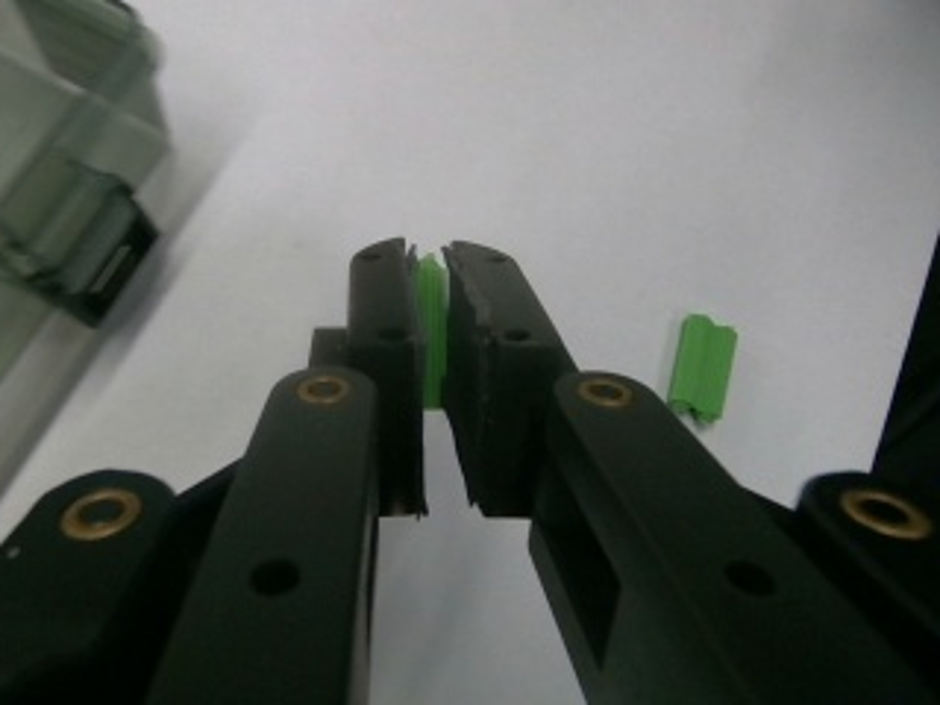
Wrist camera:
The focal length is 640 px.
Width-wise, the green block at pixel (709,342) comes in at 1.4 centimeters.
The span of the green block at pixel (709,342) along its longest direction is 2.5 centimeters.
